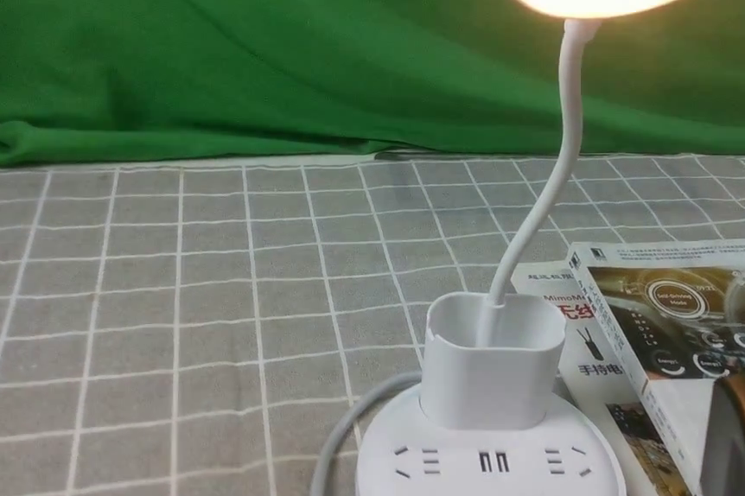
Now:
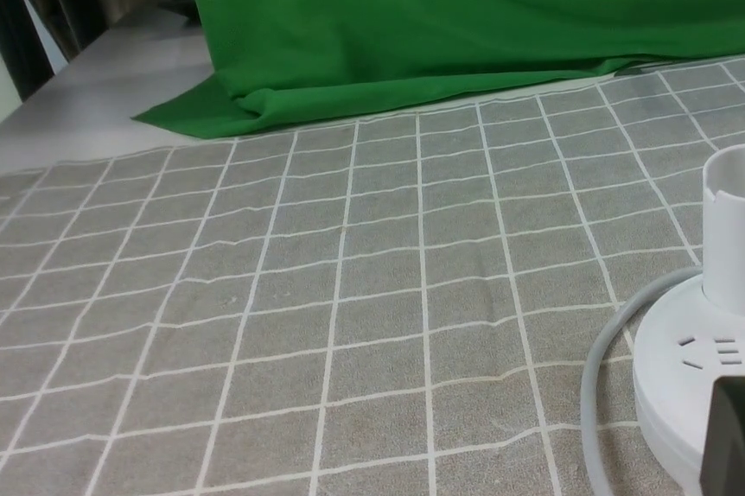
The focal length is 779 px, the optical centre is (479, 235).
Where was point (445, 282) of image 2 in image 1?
[197, 365]
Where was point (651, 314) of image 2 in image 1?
[377, 423]
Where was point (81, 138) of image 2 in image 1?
out of view
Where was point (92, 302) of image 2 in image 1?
out of view
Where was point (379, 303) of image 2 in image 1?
[131, 384]
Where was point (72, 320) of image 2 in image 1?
out of view
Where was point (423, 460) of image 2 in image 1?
out of view
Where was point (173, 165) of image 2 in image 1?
out of view
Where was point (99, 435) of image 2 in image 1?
out of view
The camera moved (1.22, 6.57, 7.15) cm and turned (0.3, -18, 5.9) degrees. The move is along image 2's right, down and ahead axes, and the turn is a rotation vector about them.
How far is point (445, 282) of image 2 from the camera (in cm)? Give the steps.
Match in image 1: (197, 365)
Lens distortion: small
With the camera's turn undone = (197, 365) rotated by (-0.3, 18, -5.9) degrees = (467, 376)
Disparity in y = 376 - 282 = 94 px
Pixels from centre = 376 - 235 = 141 px
Depth = (focal length * move down - pixels from centre * move ahead) / disparity = (779 * 6.57 - 141 * 7.15) / 94 = (5118.03 - 1008.15) / 94 = 4109.88 / 94 = 43.7 cm
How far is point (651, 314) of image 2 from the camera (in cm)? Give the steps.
Match in image 1: (377, 423)
Lens distortion: small
With the camera's turn undone = (377, 423) rotated by (-0.3, 18, -5.9) degrees = (644, 427)
Disparity in y = 427 - 314 = 113 px
Pixels from centre = 427 - 235 = 192 px
Depth = (focal length * move down - pixels from centre * move ahead) / disparity = (779 * 6.57 - 192 * 7.15) / 113 = (5118.03 - 1372.8) / 113 = 3745.23 / 113 = 33.1 cm
